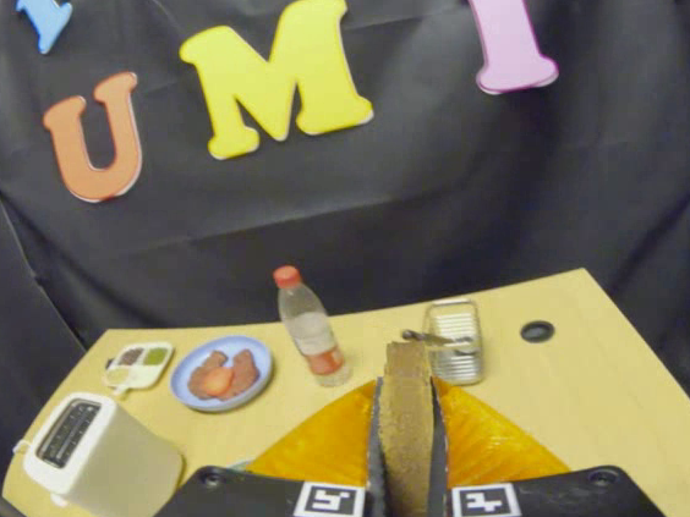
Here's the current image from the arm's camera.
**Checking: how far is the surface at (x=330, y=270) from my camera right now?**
87.9 cm.

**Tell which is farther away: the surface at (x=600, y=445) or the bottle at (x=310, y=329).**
The bottle at (x=310, y=329).

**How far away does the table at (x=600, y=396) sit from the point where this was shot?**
40.4 cm.

